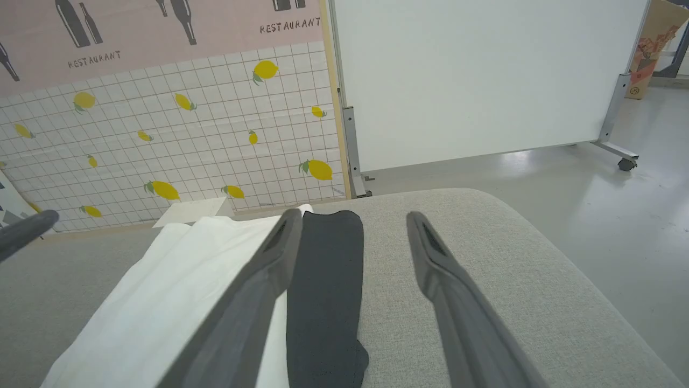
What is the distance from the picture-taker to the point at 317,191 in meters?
1.036

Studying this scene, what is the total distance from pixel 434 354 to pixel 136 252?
18.81 inches

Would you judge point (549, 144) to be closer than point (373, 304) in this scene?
No

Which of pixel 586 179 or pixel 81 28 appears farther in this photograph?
pixel 586 179

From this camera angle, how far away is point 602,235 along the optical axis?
817 millimetres

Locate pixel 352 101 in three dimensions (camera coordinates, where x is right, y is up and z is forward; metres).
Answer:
(0.030, 0.350, 1.005)

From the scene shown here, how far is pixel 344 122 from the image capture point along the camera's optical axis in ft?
3.348

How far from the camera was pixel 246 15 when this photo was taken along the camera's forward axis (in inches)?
28.67

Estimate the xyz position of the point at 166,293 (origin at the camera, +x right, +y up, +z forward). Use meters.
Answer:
(-0.230, -0.127, 0.335)

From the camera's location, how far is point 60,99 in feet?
2.643

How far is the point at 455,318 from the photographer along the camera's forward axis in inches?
2.64

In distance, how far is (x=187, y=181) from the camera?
989 millimetres

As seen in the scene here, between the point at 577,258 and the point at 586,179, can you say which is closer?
the point at 577,258

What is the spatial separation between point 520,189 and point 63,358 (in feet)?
4.343

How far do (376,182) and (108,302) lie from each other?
105.7cm

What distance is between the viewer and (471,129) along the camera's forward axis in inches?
42.91

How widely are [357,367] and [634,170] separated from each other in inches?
58.61
